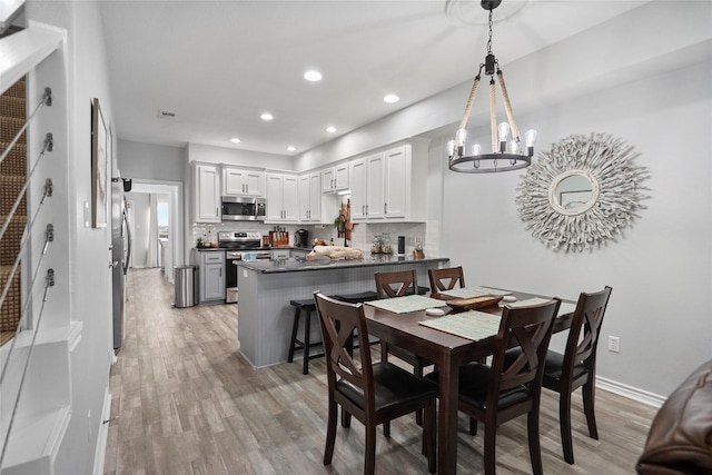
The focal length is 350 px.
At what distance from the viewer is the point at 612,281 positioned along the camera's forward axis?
9.25 ft

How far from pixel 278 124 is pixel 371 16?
2.72 meters

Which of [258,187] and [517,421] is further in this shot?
[258,187]

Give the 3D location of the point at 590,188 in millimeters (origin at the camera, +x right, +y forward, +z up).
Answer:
(1953, 2887, 408)

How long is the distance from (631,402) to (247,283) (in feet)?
11.0

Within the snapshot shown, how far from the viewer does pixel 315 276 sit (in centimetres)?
353

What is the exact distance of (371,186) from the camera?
15.9 ft

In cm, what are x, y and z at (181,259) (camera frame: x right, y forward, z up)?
(-317, 629, -40)

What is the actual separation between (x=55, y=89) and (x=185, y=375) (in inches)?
102

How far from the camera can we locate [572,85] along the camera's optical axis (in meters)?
2.71

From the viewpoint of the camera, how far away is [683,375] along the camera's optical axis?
2.45 meters

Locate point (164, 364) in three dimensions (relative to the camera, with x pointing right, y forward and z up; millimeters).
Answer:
(-1802, 3250, -1191)

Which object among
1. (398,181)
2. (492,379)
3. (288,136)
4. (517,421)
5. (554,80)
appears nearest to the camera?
(492,379)

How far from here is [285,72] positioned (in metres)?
3.30

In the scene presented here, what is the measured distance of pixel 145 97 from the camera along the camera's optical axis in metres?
3.89

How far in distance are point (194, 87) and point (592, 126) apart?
3.81m

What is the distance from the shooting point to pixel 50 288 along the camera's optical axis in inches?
43.3

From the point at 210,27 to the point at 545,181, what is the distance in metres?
3.06

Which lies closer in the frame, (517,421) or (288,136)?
(517,421)

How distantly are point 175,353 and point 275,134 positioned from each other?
3401 mm

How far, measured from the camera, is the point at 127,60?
9.98 ft

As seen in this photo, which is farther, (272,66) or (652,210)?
(272,66)

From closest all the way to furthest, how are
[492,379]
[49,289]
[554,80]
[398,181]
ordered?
[49,289] → [492,379] → [554,80] → [398,181]
